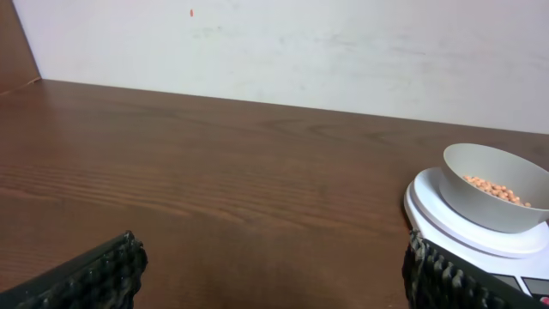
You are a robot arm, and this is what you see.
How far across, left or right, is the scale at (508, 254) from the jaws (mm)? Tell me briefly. About 233 mm to the right.
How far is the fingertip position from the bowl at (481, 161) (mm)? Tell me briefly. Roughly 362 mm.
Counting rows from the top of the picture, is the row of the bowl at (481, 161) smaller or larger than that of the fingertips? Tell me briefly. The row number is smaller for the bowl at (481, 161).
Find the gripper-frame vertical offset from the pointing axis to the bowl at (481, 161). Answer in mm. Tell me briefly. The gripper should go 88 mm down.
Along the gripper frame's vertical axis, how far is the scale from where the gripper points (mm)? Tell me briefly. Looks like 140 mm down.
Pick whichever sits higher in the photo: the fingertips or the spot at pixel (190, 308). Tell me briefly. The fingertips are higher in the photo.
